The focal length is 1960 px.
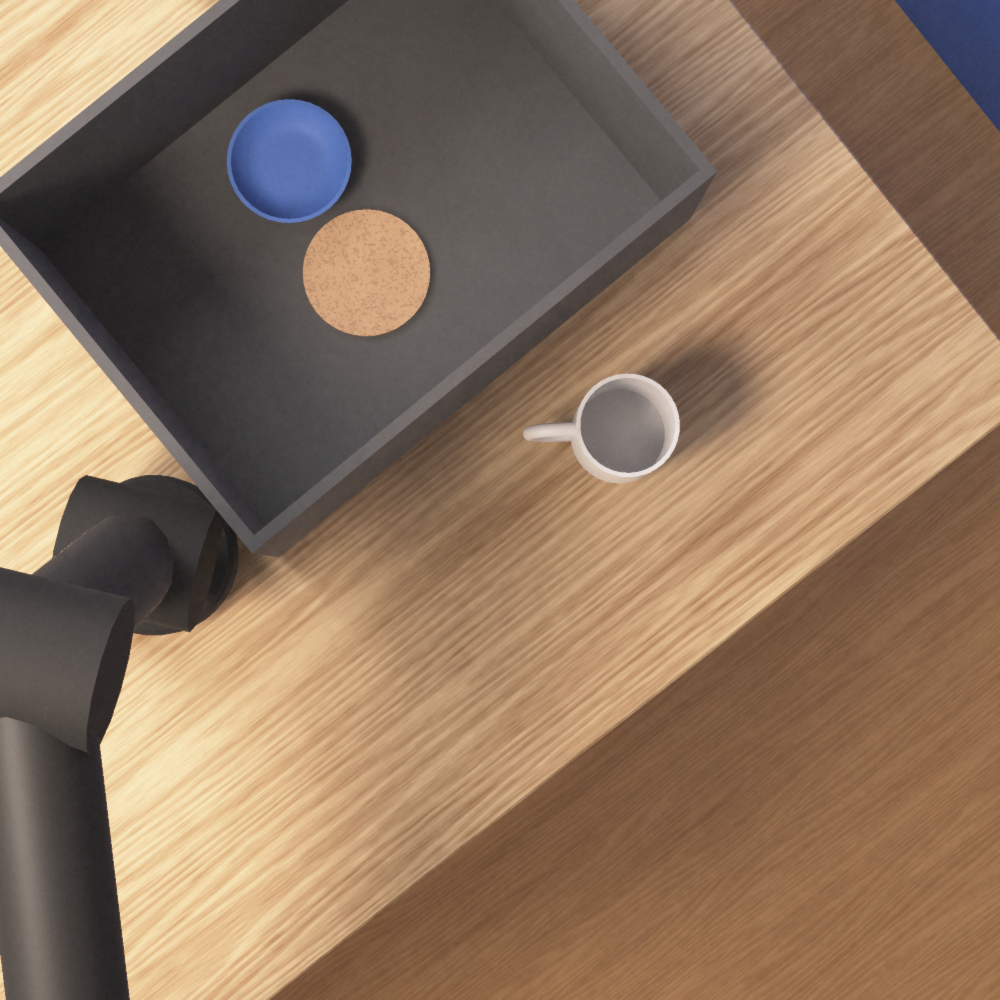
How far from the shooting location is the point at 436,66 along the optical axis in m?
1.475

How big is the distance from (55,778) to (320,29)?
0.659 metres

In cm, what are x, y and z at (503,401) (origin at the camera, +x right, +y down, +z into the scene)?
(0.3, -7.4, 146.7)

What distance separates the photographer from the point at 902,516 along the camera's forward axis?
212.8 cm

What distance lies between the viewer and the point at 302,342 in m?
1.465

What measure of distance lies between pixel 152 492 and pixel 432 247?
287 mm

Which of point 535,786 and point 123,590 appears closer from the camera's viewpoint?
point 123,590

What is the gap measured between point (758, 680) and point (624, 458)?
71.9cm

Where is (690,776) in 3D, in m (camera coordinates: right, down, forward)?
(0.206, 0.299, 2.113)

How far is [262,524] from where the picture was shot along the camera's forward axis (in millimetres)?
1426

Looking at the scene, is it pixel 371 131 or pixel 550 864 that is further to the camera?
pixel 550 864

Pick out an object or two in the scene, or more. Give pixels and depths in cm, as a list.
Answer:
- coaster (366,273): 146.4 cm
- mug (618,428): 146.3 cm

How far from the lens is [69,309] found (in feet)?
4.273

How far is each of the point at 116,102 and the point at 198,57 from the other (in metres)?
0.074

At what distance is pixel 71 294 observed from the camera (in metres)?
1.414

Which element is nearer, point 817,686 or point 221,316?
point 221,316

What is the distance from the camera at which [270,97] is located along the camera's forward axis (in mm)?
1473

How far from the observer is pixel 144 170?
147.0 cm
